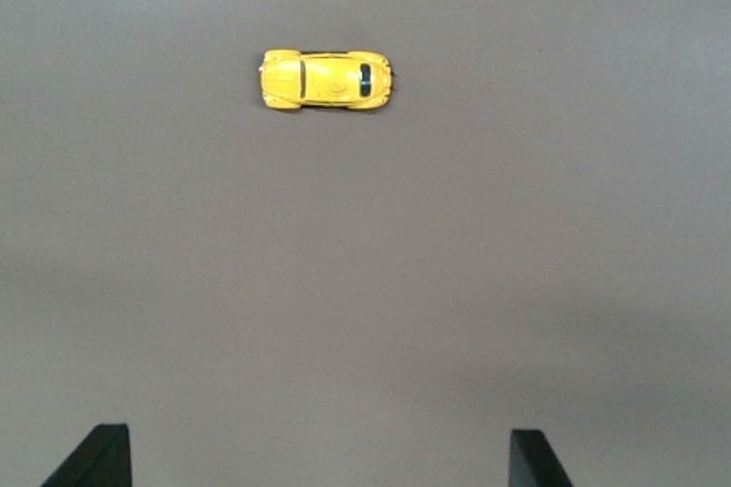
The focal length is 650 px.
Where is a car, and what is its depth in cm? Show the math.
Position in the image: (354, 79)
Endpoints: (261, 79), (393, 79)
Apparent size = 393 − 261 = 132 px
Real size ≈ 10.7 cm
Depth = focal length × real size ÷ apparent size = 650 × 10.7 ÷ 132 = 52.7 cm
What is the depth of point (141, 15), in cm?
54.3
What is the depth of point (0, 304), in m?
0.595
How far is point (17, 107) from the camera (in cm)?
56.1
